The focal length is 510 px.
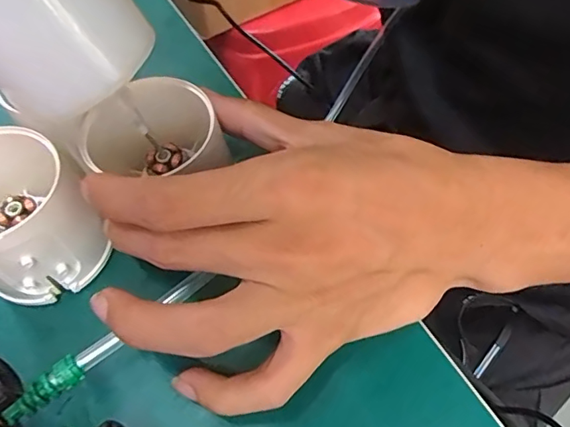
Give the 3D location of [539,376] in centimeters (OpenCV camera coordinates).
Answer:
(17.5, 11.2, 34.0)

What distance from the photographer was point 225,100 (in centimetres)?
21.5

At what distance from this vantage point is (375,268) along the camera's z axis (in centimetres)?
18.1

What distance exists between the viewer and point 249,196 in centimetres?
16.4

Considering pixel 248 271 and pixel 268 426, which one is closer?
pixel 248 271

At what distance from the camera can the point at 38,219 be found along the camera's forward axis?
18.6cm

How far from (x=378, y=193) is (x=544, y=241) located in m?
0.073

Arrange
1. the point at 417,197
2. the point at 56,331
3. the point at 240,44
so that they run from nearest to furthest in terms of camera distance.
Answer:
the point at 417,197
the point at 56,331
the point at 240,44

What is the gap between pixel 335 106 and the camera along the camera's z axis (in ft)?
1.353

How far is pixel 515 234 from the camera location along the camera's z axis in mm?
193

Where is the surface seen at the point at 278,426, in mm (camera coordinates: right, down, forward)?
(-2, 80, 194)

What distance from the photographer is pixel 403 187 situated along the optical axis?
0.603ft

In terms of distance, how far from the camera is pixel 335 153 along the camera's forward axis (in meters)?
0.182

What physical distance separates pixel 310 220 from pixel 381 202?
28 mm

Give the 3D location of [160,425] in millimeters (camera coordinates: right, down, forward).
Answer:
(-46, 80, 198)

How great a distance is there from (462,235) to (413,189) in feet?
0.091

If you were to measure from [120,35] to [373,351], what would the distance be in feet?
0.479

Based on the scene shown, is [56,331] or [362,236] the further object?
[56,331]

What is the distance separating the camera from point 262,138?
21.1cm

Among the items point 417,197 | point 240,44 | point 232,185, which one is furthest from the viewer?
point 240,44

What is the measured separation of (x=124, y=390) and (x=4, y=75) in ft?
0.396

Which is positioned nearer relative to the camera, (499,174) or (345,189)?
(345,189)

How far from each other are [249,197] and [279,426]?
90mm
